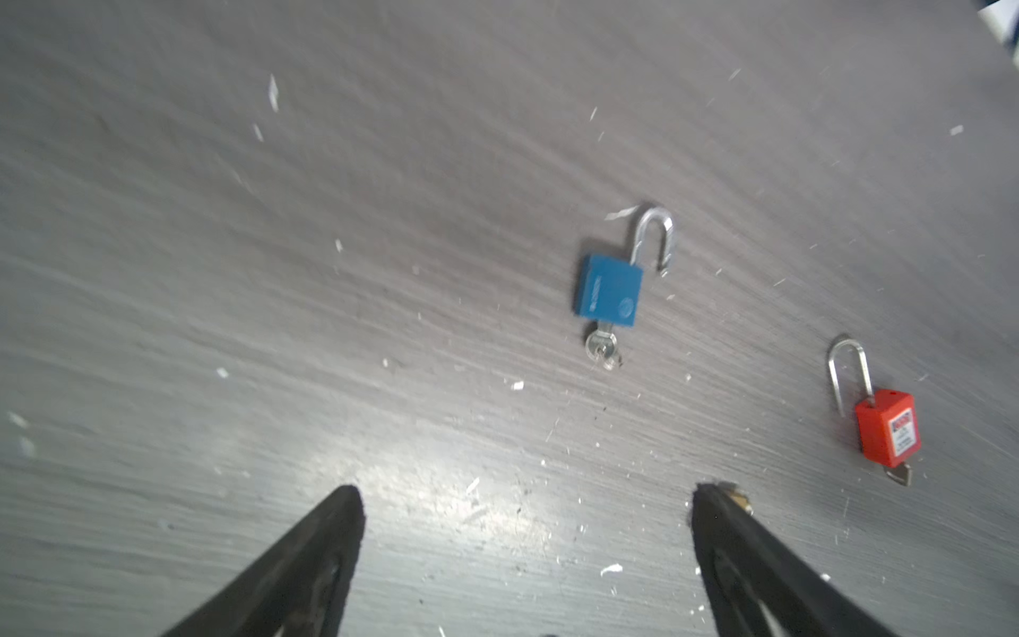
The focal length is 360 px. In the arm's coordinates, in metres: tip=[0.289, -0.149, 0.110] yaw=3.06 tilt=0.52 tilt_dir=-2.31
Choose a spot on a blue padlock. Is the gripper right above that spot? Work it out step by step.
Blue padlock: pixel (610, 277)
Spot straight below the gripper: (453, 392)
Error right in the image ≈ 0.088 m
Error up in the image ≈ 0.058 m
Image right, in the arm's axes = (cos(yaw), sin(yaw)) = (cos(3.06), sin(3.06)) = (-0.997, 0.082)
Image up, in the arm's axes = (-sin(yaw), cos(yaw)) = (-0.082, -0.997)
Move = error right × image right + error up × image up = 0.088 × (-0.997, 0.082) + 0.058 × (-0.082, -0.997) = (-0.092, -0.051) m
Target = tip + move = (0.289, -0.149) + (-0.092, -0.051) = (0.197, -0.200) m
Distance to move = √((-0.092)² + (-0.051)²) = 0.105 m
Lined up (within 0.02 m)? 0.105 ≥ 0.02, so no
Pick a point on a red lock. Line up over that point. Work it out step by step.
Red lock: pixel (886, 412)
Spot straight below the gripper: (453, 392)
Error right in the image ≈ 0.335 m
Error up in the image ≈ -0.043 m
Image right, in the arm's axes = (cos(yaw), sin(yaw)) = (cos(3.06), sin(3.06)) = (-0.997, 0.082)
Image up, in the arm's axes = (-sin(yaw), cos(yaw)) = (-0.082, -0.997)
Move = error right × image right + error up × image up = 0.335 × (-0.997, 0.082) + (-0.043) × (-0.082, -0.997) = (-0.330, 0.070) m
Target = tip + move = (0.289, -0.149) + (-0.330, 0.070) = (-0.041, -0.079) m
Distance to move = √((-0.330)² + 0.070²) = 0.337 m
Lined up before the move (within 0.02 m)? 0.337 ≥ 0.02, so no
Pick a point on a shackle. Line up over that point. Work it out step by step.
Shackle: pixel (844, 341)
Spot straight below the gripper: (453, 392)
Error right in the image ≈ 0.309 m
Error up in the image ≈ 0.009 m
Image right, in the arm's axes = (cos(yaw), sin(yaw)) = (cos(3.06), sin(3.06)) = (-0.997, 0.082)
Image up, in the arm's axes = (-sin(yaw), cos(yaw)) = (-0.082, -0.997)
Move = error right × image right + error up × image up = 0.309 × (-0.997, 0.082) + 0.009 × (-0.082, -0.997) = (-0.309, 0.016) m
Target = tip + move = (0.289, -0.149) + (-0.309, 0.016) = (-0.020, -0.133) m
Distance to move = √((-0.309)² + 0.016²) = 0.309 m
Lined up before the move (within 0.02 m)? 0.309 ≥ 0.02, so no
